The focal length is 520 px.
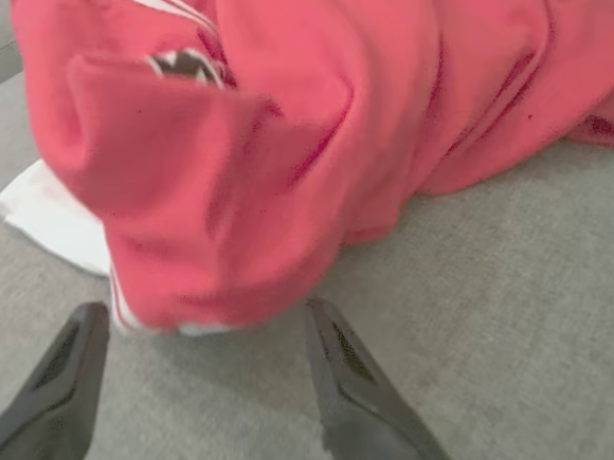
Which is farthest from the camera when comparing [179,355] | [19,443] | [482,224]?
[482,224]

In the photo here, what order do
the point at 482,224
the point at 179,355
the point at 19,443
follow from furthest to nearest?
the point at 482,224
the point at 179,355
the point at 19,443

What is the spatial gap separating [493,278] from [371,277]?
0.034 meters

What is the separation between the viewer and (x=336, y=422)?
8.3 cm

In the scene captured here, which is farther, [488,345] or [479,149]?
[479,149]

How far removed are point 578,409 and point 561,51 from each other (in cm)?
12.7

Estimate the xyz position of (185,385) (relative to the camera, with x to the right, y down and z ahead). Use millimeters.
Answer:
(-32, 42, 135)

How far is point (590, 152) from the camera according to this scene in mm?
202

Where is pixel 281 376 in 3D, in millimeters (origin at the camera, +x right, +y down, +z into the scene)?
(-7, 39, 137)

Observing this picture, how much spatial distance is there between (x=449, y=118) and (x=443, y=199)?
26 mm

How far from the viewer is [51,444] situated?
0.067 metres

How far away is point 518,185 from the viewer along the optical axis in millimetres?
189

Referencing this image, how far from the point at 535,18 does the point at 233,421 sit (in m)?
0.172

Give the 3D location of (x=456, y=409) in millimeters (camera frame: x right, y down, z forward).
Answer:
(36, 45, 133)

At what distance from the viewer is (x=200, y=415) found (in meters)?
0.129

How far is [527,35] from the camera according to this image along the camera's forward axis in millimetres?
196

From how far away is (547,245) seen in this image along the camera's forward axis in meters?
0.170

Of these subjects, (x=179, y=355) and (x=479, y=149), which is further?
(x=479, y=149)

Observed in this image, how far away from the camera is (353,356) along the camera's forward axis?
92 mm

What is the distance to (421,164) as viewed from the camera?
0.175m

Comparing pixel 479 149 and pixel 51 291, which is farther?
pixel 479 149

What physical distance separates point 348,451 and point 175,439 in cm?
6.1

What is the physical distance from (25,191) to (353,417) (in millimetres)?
155
